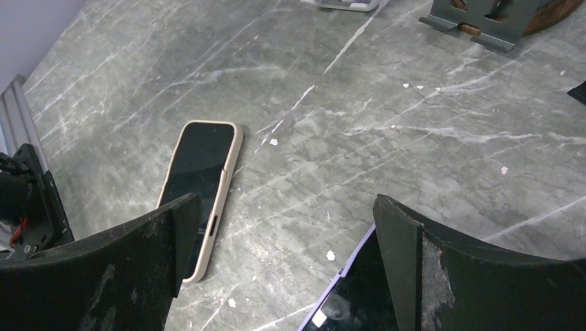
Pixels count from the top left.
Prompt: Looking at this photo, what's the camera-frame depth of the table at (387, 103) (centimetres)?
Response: 24.0 centimetres.

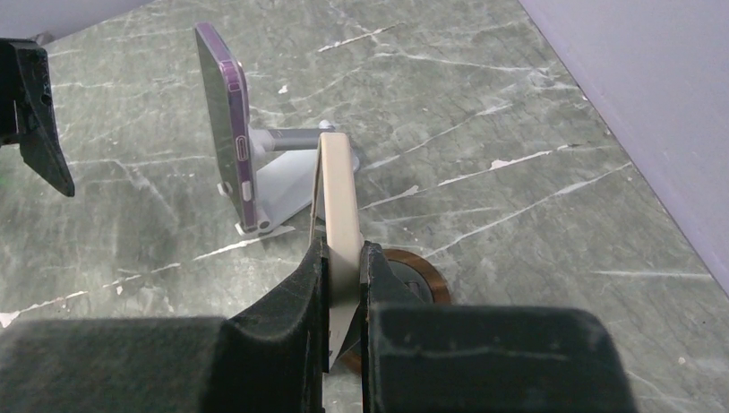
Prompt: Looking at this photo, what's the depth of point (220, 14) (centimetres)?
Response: 55.5 centimetres.

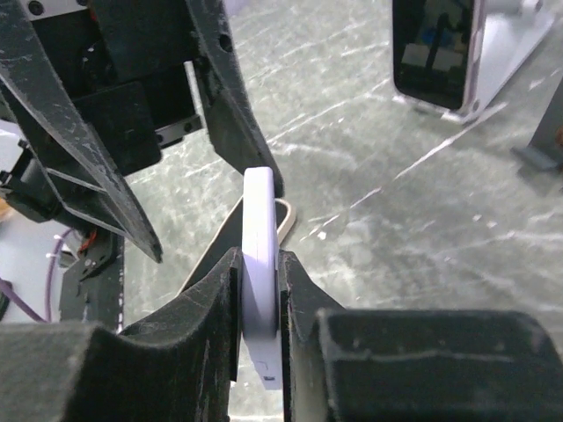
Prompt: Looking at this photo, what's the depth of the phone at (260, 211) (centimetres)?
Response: 14.3 centimetres.

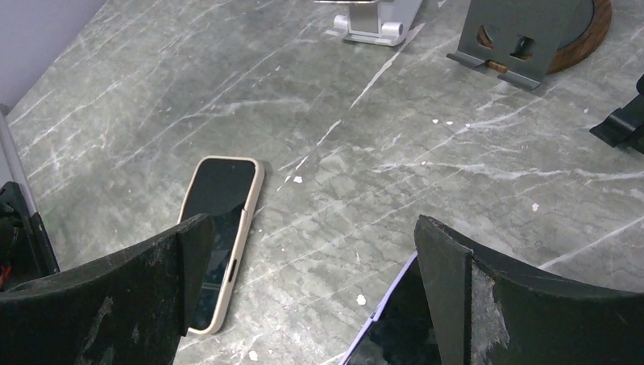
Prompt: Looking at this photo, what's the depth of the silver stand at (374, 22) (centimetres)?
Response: 29.7 centimetres.

